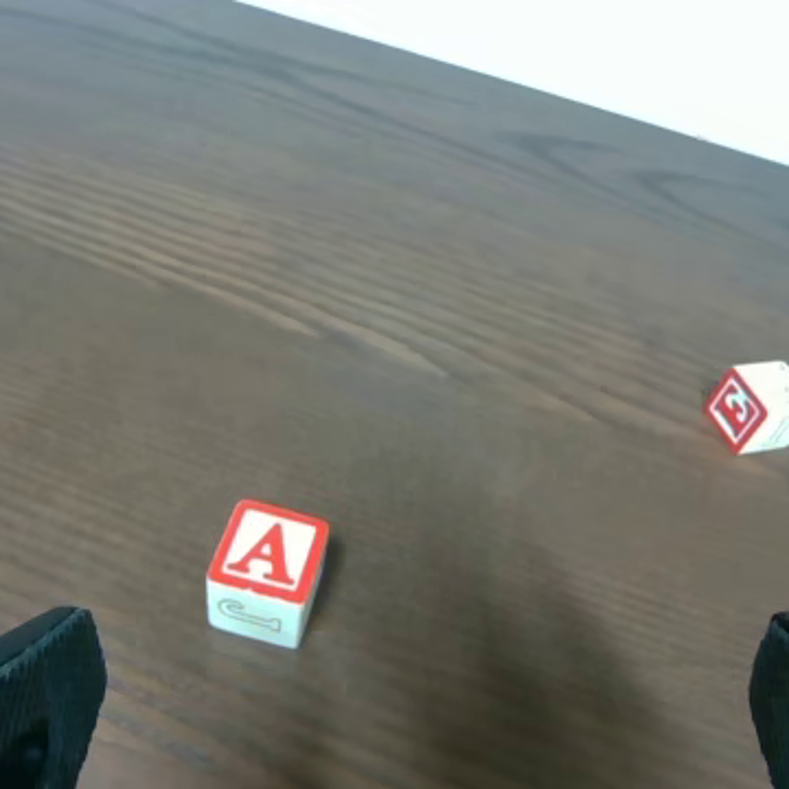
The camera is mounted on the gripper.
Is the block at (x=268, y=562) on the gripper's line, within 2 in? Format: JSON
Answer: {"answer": false}
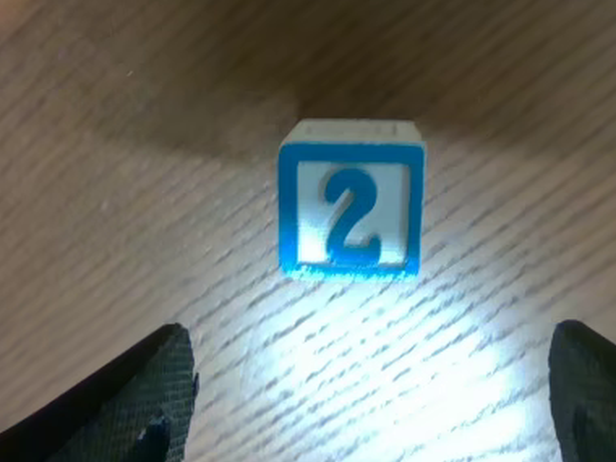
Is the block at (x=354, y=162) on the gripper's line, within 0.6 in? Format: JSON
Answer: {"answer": false}
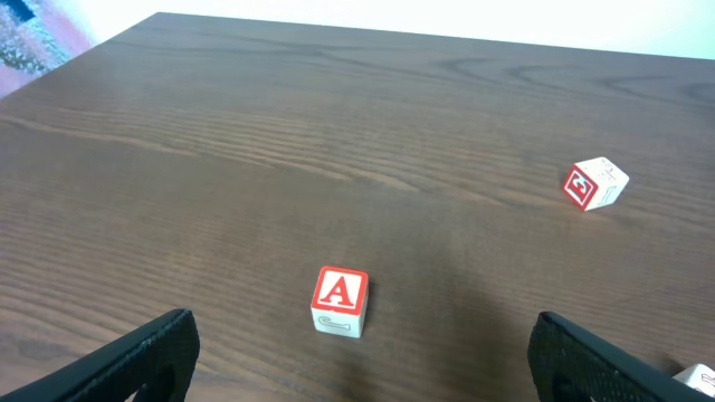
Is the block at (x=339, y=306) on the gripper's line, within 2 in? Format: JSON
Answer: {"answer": false}
